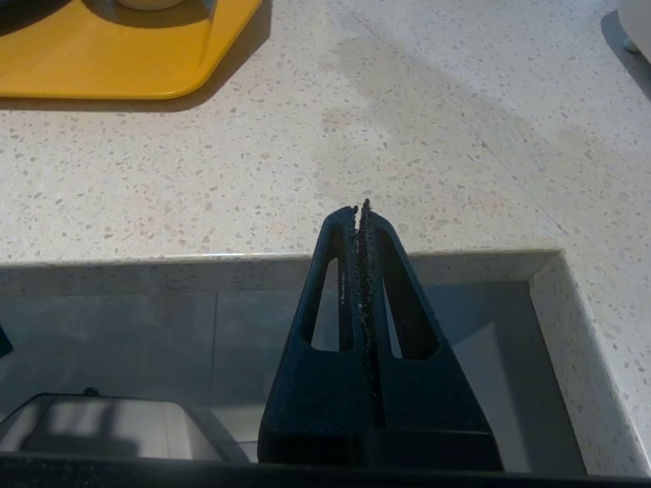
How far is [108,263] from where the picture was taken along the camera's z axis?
0.651 ft

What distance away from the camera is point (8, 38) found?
26.5 centimetres

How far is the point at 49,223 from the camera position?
0.205m

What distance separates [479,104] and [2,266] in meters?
0.267

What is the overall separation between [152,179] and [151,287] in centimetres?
5.5

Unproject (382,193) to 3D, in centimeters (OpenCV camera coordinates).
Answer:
(2.9, -2.6, 22.6)

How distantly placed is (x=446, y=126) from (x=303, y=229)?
108 millimetres

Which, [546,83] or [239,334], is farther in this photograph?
[239,334]

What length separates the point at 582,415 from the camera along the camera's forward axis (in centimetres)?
20.2

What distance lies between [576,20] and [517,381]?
0.845ft

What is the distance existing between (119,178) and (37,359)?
3.170 ft

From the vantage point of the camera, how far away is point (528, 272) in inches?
9.25

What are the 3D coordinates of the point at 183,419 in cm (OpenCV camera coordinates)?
(-30.8, 38.0, 93.1)

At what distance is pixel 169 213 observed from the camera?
0.695 feet

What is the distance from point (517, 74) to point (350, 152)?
0.424 ft

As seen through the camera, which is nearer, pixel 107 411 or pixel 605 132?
pixel 605 132

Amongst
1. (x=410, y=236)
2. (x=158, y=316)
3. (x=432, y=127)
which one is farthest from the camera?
(x=158, y=316)

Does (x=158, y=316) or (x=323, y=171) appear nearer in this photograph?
(x=323, y=171)

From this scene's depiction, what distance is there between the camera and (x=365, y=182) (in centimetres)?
22.8

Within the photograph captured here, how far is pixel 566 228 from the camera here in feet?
0.729

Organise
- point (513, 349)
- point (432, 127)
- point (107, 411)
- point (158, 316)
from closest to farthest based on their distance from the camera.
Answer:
1. point (432, 127)
2. point (513, 349)
3. point (107, 411)
4. point (158, 316)

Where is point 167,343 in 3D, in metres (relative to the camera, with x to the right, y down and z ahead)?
(-0.369, 0.233, 1.008)

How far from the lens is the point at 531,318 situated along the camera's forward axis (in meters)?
0.278
